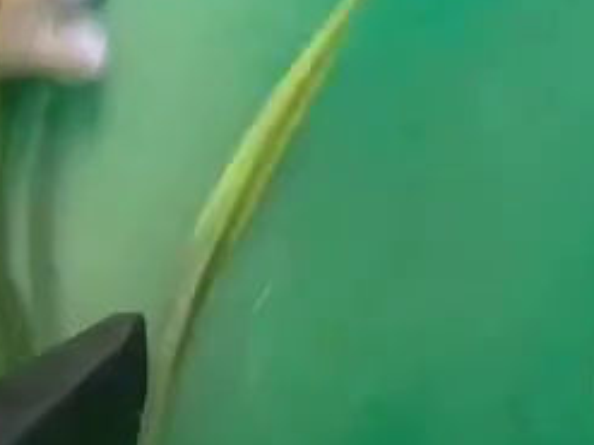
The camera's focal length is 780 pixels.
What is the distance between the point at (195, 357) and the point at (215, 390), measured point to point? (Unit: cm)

0.7 centimeters

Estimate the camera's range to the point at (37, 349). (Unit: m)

0.129 meters

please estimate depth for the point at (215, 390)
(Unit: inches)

5.2 inches

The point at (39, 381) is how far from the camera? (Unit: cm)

8.5 centimeters

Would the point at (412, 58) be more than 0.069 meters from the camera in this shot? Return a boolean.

true

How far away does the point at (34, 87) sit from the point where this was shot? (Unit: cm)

14.2 centimeters

